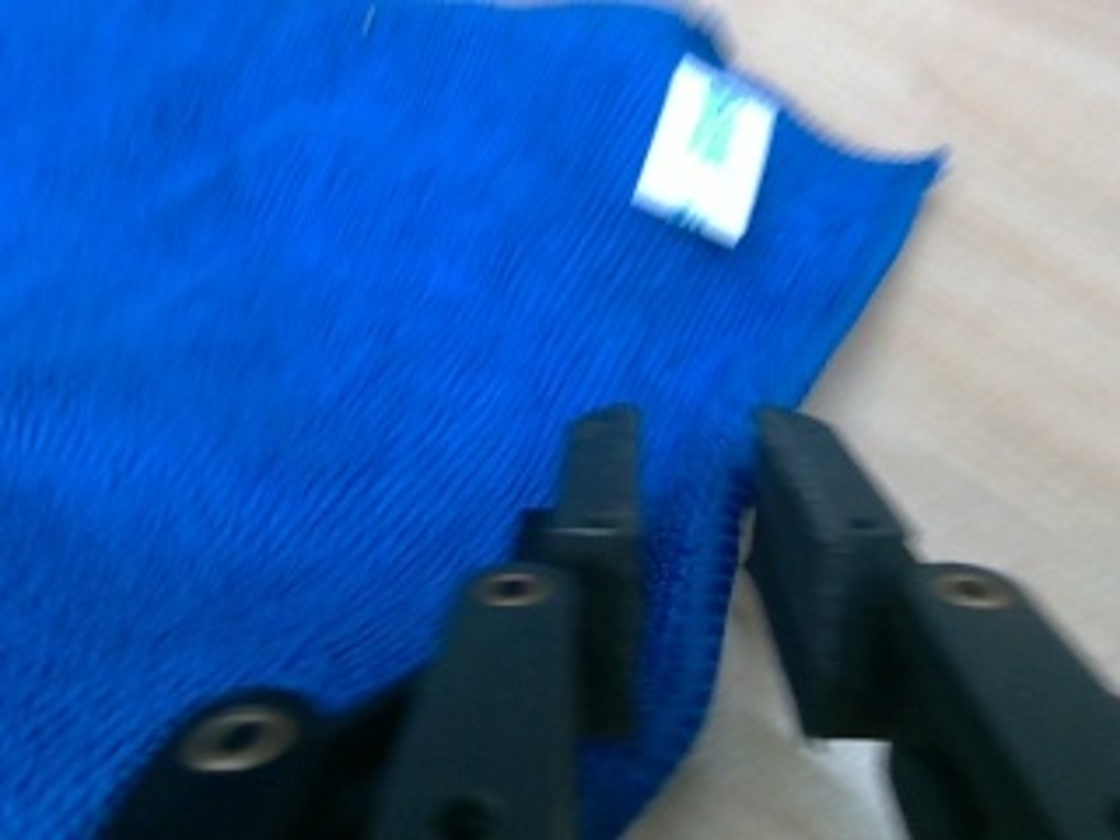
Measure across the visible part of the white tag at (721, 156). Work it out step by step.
Physical span ≈ 2.0 cm
Edge pixels: (657, 135), (760, 169)
Apparent span = √((760 - 657)² + (169 - 135)²) = 108 px
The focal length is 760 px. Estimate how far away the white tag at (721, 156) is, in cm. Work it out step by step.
Distance from the camera = focal length × physical span / apparent span = 760 × 2.0 / 108 = 14.1 cm
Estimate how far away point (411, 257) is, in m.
0.138
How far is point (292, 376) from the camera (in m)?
0.119
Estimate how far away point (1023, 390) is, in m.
0.135
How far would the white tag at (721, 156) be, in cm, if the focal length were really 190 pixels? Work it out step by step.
Distance from the camera = focal length × physical span / apparent span = 190 × 2.0 / 108 = 3.5 cm
